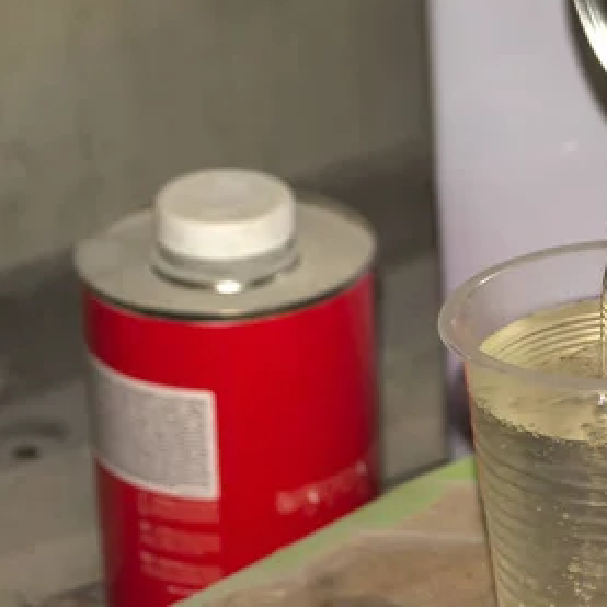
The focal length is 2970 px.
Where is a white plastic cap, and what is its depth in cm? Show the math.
Location: (224, 215)
Edges: (156, 218), (294, 213)
Size in pixels = √((294 − 156)² + (218 − 213)²) = 138 px
True size ≈ 3.9 cm
Depth = focal length × true size / size in pixels = 2970 × 3.9 / 138 = 83.9 cm
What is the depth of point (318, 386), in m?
0.842
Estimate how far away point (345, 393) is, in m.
0.853
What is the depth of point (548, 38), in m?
0.855
